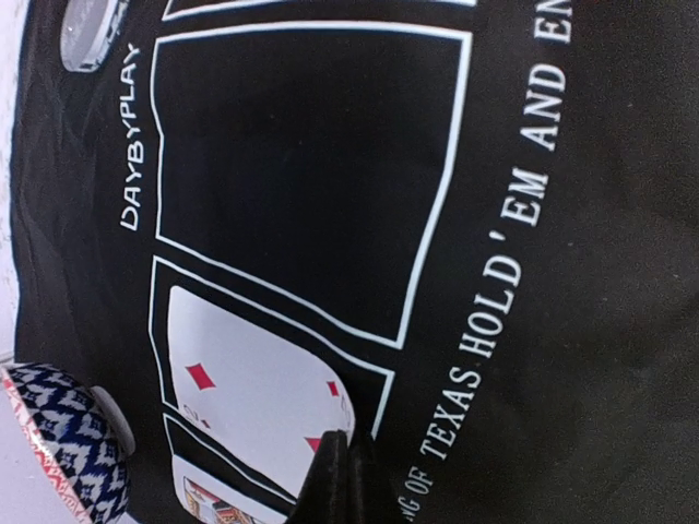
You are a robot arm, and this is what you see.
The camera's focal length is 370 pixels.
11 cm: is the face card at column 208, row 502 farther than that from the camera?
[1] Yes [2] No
1

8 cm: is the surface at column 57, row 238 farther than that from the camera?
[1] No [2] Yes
2

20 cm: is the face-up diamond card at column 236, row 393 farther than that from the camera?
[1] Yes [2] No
2

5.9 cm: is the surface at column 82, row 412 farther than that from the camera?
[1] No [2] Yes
2

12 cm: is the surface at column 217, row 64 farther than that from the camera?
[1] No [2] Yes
1

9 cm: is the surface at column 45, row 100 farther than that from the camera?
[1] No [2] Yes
2

